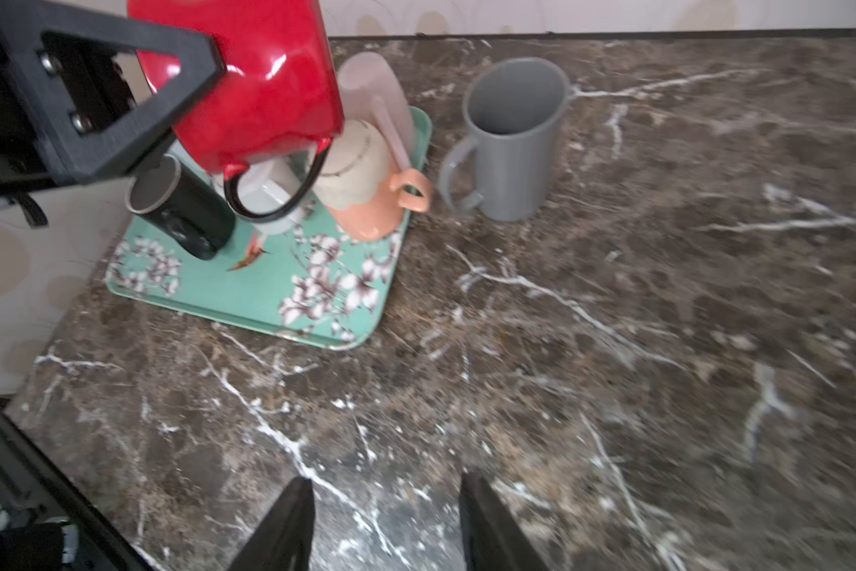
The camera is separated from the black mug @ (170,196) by 39 cm.
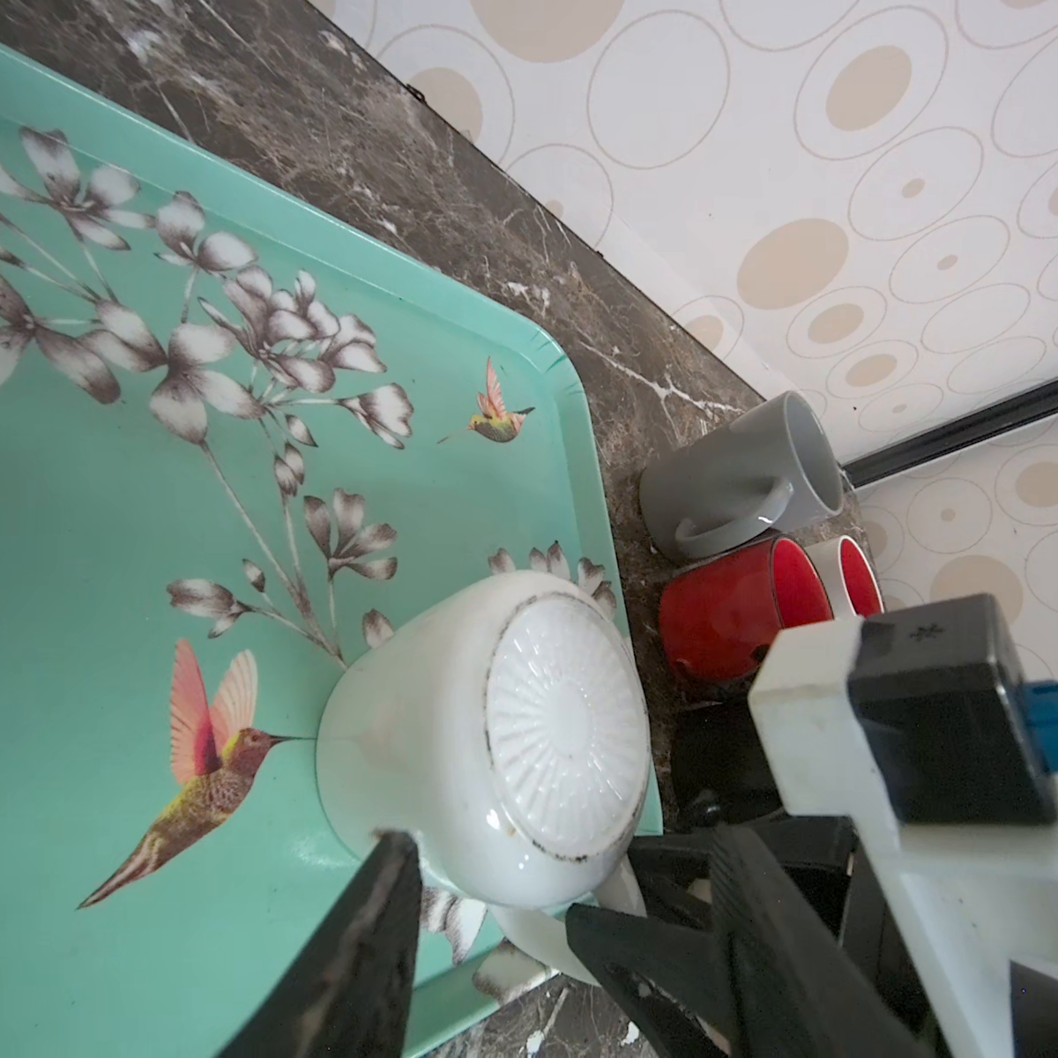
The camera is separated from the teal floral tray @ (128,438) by 19 cm.
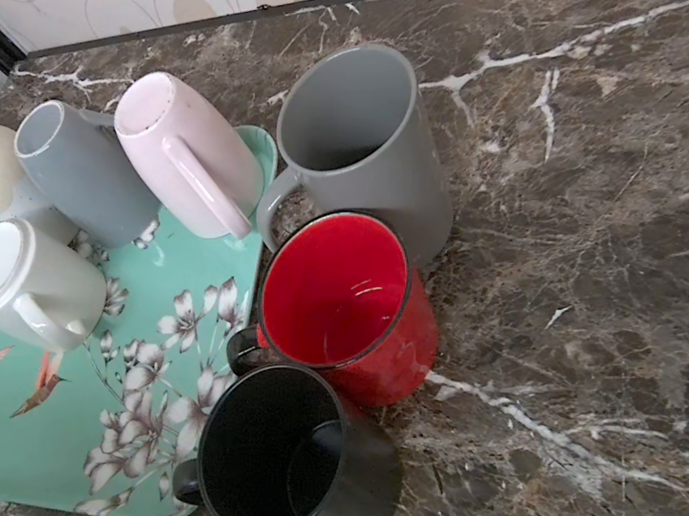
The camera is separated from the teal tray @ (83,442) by 44 cm.
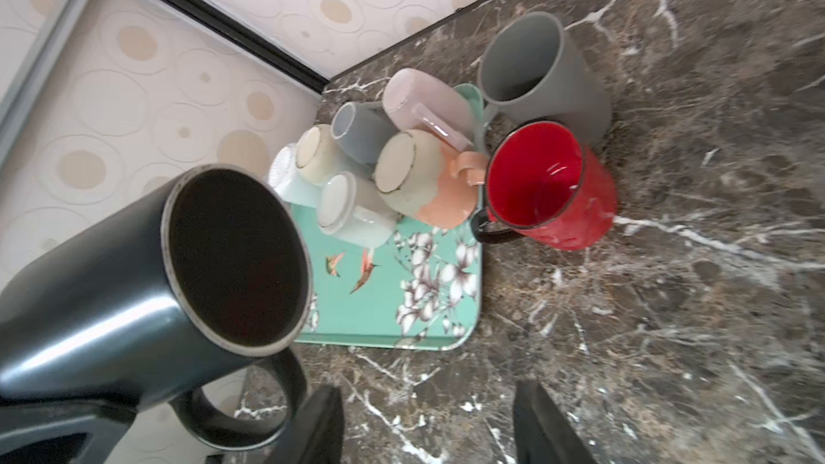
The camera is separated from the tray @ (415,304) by 45 cm.
